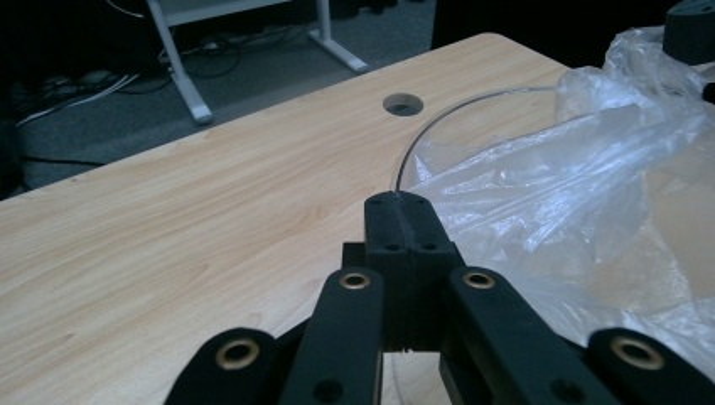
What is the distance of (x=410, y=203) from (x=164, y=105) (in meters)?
1.733

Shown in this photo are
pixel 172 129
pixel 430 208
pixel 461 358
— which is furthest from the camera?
pixel 172 129

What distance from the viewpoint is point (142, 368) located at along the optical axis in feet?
0.795

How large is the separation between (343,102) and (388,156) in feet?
0.367

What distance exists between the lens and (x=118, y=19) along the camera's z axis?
1.518 metres

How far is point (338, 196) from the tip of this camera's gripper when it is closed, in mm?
236

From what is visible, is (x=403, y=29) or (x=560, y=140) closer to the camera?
(x=560, y=140)

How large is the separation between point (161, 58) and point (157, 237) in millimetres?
1718

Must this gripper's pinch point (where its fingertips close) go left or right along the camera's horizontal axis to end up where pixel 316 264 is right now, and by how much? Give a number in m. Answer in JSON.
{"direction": "left", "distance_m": 0.044}

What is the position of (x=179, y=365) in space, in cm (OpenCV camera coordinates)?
(-12.0, 10.9, 24.4)

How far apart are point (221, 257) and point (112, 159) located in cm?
132.1

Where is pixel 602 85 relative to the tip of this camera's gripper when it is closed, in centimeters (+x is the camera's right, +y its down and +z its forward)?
(11.0, -6.5, 6.5)

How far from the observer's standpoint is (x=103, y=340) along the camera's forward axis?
255 mm

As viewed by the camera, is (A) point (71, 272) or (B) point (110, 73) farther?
(B) point (110, 73)

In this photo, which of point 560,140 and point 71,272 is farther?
point 71,272

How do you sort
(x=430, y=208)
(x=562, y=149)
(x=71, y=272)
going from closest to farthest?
(x=430, y=208) < (x=562, y=149) < (x=71, y=272)

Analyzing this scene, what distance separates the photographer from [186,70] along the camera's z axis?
69.50 inches

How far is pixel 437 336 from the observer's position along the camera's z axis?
0.273 ft

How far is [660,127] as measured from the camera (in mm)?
163

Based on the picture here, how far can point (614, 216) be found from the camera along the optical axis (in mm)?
164

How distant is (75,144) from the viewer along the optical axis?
1396 millimetres

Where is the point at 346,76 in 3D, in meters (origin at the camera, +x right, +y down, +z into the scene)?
(-0.055, -0.596, 1.727)

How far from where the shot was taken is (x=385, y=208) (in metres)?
0.112

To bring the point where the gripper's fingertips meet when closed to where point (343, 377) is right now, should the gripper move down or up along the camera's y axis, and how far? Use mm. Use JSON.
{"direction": "down", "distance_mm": 16}

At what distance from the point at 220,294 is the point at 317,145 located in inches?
7.34

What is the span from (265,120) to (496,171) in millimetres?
321

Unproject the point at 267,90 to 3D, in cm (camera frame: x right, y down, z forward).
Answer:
(-40.9, -50.8, 164.7)
